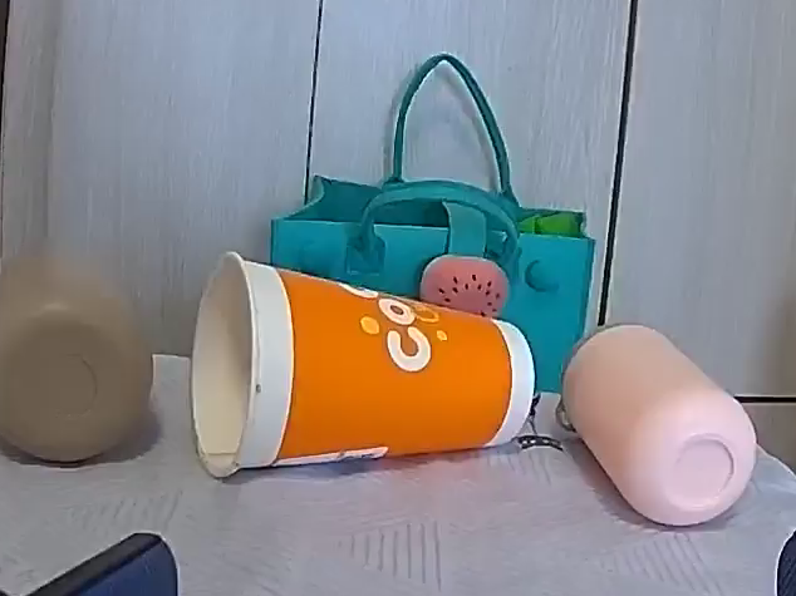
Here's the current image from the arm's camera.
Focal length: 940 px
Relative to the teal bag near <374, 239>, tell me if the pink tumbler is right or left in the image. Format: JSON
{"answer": "right"}
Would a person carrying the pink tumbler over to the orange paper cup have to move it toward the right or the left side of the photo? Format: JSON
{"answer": "left"}
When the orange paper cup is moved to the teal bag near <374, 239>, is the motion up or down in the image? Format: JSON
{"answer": "up"}
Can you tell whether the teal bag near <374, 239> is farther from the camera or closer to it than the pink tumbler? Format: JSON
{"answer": "farther"}
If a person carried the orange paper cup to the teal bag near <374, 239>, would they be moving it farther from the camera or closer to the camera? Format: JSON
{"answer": "farther"}
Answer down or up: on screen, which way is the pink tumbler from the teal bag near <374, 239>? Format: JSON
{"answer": "down"}
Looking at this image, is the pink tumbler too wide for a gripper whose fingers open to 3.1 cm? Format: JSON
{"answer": true}
